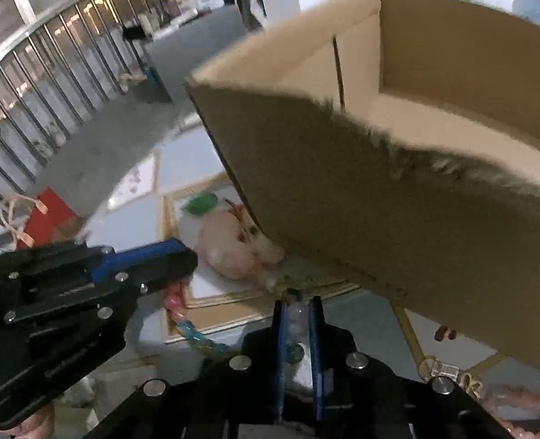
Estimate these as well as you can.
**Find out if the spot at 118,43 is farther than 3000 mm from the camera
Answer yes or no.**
no

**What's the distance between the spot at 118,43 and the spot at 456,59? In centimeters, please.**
Straight line: 255.6 cm.

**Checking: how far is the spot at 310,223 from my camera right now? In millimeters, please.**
Depth: 124 mm.

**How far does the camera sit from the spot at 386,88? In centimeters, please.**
It's roughly 25.0 cm from the lens.

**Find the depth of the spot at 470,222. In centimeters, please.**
5.9 cm.

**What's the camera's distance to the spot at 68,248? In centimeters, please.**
Roughly 14.2 cm from the viewpoint.

